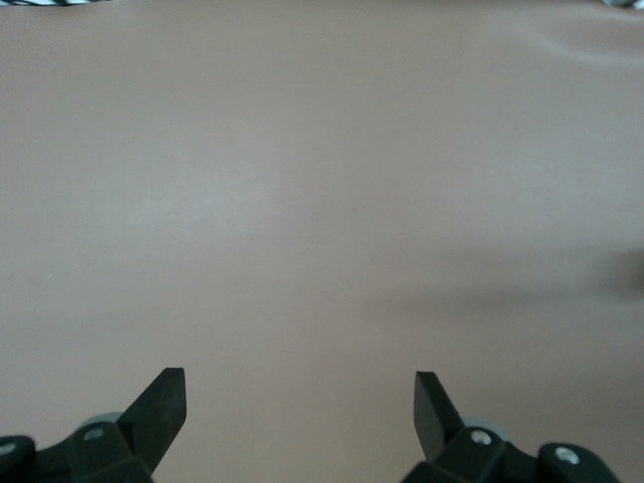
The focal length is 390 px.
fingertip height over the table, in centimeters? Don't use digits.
forty-six centimetres
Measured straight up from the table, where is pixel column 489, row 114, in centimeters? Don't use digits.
zero centimetres
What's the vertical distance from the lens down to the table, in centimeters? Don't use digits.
sixty-two centimetres
